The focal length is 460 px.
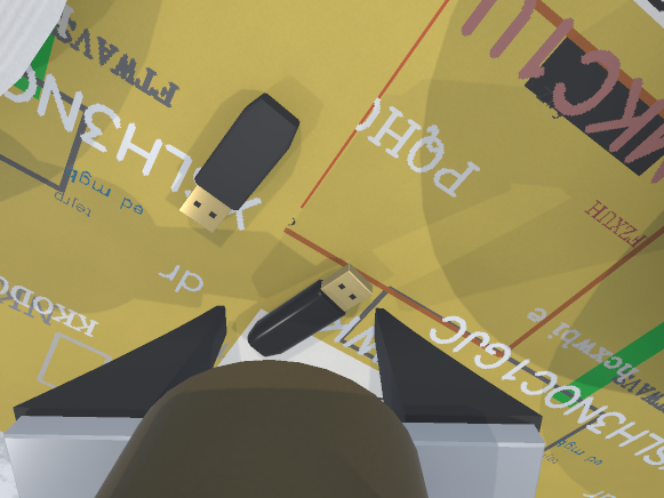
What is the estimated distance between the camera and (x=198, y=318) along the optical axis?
0.14 m

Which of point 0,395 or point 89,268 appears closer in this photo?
point 89,268

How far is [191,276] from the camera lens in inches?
6.13

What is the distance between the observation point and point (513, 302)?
0.493ft

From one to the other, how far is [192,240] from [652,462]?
0.669 feet

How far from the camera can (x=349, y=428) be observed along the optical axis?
65 mm

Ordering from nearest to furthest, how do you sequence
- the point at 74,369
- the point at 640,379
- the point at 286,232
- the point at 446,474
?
the point at 446,474
the point at 286,232
the point at 640,379
the point at 74,369

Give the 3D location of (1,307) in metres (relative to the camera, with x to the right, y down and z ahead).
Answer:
(-0.125, 0.022, 0.171)

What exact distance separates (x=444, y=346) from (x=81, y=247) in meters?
0.13

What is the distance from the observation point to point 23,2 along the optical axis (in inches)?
3.86

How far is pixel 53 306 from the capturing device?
0.554 feet

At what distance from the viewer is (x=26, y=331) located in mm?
177

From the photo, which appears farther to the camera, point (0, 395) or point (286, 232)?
point (0, 395)

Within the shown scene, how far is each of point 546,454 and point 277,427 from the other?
175 millimetres

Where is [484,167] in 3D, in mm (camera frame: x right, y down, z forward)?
(42, -23, 126)

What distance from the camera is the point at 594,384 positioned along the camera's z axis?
16.8cm

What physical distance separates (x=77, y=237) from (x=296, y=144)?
82 mm
